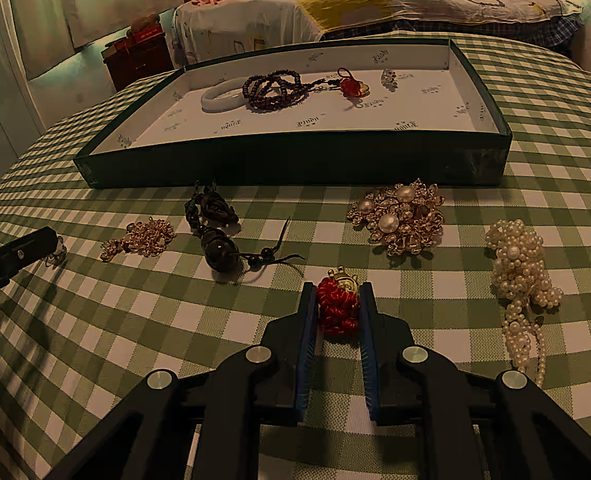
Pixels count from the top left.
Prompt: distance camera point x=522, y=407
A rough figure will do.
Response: Around 52 mm.

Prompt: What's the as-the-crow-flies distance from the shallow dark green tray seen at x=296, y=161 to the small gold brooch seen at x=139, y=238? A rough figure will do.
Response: Best guess: 108 mm.

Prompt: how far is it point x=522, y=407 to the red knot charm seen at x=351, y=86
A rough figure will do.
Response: About 273 mm.

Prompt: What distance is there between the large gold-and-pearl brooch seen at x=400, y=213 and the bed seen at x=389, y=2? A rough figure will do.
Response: Roughly 660 mm in a straight line.

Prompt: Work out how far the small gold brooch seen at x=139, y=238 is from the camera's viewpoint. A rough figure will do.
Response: 185 mm or so.

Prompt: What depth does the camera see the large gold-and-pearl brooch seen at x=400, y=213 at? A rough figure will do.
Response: About 144 mm from the camera.

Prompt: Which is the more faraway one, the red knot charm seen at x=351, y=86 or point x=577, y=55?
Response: Point x=577, y=55 is the more distant one.

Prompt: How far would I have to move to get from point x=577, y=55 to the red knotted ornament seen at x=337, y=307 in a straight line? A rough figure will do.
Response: Best guess: 1796 mm.

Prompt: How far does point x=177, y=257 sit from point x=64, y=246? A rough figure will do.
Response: That's roughly 119 mm.

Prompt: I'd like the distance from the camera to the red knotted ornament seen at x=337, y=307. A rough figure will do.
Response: 120 mm, roughly.

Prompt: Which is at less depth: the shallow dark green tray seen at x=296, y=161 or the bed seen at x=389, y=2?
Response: That would be the shallow dark green tray.

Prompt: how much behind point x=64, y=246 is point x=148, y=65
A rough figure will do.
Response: 1605 mm.

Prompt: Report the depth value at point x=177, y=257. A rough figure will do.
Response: Roughly 173 mm from the viewpoint.

